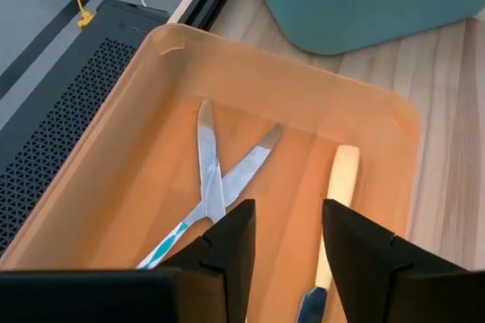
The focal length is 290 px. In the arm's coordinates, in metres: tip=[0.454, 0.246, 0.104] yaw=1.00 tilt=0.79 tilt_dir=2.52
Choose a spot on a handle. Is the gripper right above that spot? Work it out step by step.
Handle: pixel (346, 161)
Spot straight below the gripper: (269, 256)
Offset right in the picture ~ 0.061 m
Offset up in the picture ~ 0.074 m
Picture right, in the arm's axes = (cos(yaw), sin(yaw)) = (cos(1.00), sin(1.00)) = (0.540, 0.841)
Picture up, in the arm's axes = (-sin(yaw), cos(yaw)) = (-0.841, 0.540)
Move = offset right * picture right + offset up * picture up = 0.061 * (0.540, 0.841) + 0.074 * (-0.841, 0.540) = (-0.029, 0.091) m
Target = tip + move = (0.454, 0.246) + (-0.029, 0.091) = (0.425, 0.337) m
Distance to move = sqrt((-0.029)**2 + 0.091**2) = 0.096 m
Lined up (within 0.02 m)? 0.096 >= 0.02, so no
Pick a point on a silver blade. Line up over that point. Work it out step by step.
Silver blade: pixel (210, 173)
Spot straight below the gripper: (269, 256)
Offset right in the picture ~ -0.046 m
Offset up in the picture ~ 0.061 m
Picture right, in the arm's axes = (cos(yaw), sin(yaw)) = (cos(1.00), sin(1.00)) = (0.540, 0.841)
Picture up, in the arm's axes = (-sin(yaw), cos(yaw)) = (-0.841, 0.540)
Move = offset right * picture right + offset up * picture up = -0.046 * (0.540, 0.841) + 0.061 * (-0.841, 0.540) = (-0.076, -0.006) m
Target = tip + move = (0.454, 0.246) + (-0.076, -0.006) = (0.378, 0.240) m
Distance to move = sqrt((-0.076)**2 + (-0.006)**2) = 0.076 m
Lined up before moving (within 0.02 m)? 0.076 >= 0.02, so no
